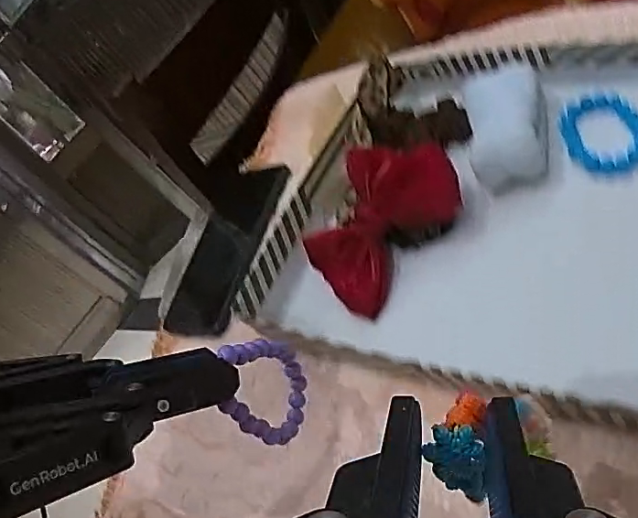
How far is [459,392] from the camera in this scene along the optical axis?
0.27 metres

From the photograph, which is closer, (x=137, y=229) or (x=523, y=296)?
(x=523, y=296)

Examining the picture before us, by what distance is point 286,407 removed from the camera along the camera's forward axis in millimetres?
337

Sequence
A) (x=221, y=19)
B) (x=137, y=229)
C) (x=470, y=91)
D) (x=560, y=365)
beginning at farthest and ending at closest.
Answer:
(x=137, y=229) → (x=221, y=19) → (x=470, y=91) → (x=560, y=365)

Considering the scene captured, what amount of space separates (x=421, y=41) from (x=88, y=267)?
76.70 inches

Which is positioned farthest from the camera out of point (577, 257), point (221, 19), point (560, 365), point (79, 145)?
point (79, 145)

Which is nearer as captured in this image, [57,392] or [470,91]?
[57,392]

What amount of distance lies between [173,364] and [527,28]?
1.052 ft

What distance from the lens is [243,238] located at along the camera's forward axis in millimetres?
453

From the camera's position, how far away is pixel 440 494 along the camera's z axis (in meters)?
0.25

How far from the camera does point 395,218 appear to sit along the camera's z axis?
0.33 meters

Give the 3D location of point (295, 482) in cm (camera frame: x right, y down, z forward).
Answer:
(-1.7, 12.5, 30.3)

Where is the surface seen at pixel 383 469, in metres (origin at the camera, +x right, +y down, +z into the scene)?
(0.010, 0.037, 0.094)

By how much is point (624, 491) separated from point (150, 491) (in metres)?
0.31

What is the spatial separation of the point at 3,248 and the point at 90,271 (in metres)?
0.38

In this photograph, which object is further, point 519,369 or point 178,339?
point 178,339

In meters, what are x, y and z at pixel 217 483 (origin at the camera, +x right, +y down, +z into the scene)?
(-0.069, 0.140, 0.337)

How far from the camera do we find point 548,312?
26.4 cm

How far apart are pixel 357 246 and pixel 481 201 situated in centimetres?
8.0

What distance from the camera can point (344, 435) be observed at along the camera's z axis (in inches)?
11.80

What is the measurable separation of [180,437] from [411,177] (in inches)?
9.41

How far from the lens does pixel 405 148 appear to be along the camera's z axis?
1.236 feet

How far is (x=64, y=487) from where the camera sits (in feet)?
0.50
